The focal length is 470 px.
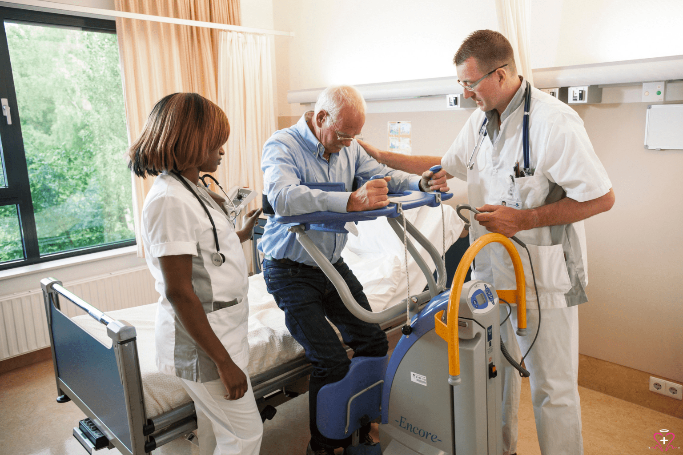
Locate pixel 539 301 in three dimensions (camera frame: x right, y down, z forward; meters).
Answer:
(0.75, 0.28, 1.80)

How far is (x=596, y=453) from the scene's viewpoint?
224 centimetres

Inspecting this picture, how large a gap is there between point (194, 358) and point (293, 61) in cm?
363

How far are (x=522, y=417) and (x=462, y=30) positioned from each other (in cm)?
241

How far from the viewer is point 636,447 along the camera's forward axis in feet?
7.52

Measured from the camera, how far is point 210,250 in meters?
1.40

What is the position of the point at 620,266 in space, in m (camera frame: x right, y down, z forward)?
(1.56, 0.22, 2.64)

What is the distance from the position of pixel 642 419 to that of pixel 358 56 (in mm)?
3136

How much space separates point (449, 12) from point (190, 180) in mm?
2423

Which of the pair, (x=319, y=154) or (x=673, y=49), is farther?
(x=673, y=49)

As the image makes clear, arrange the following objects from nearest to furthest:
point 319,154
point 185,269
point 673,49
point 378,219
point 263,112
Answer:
point 185,269, point 319,154, point 673,49, point 378,219, point 263,112

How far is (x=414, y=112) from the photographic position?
3.44 m

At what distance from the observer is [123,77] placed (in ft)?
11.3

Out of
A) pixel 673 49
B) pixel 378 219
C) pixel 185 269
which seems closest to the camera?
pixel 185 269

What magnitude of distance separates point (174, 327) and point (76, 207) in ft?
9.47

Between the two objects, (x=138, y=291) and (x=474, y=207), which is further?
(x=138, y=291)

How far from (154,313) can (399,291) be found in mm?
1303

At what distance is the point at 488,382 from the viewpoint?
163cm

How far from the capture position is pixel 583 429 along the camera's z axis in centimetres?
245

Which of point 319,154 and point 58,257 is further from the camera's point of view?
point 58,257

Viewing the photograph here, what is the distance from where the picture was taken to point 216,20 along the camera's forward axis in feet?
12.8

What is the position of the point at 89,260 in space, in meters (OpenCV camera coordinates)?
(-1.89, 0.25, 3.54)

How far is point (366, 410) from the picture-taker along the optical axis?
6.69ft
